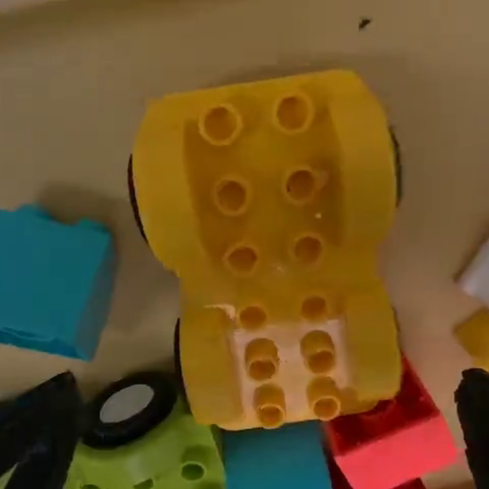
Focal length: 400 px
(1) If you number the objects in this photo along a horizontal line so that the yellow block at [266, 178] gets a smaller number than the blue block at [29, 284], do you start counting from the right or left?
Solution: right
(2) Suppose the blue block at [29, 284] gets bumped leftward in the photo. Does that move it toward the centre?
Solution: no
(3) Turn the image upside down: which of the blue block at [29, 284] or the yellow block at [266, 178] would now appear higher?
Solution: the blue block
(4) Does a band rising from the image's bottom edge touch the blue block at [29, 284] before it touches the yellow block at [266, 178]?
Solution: yes
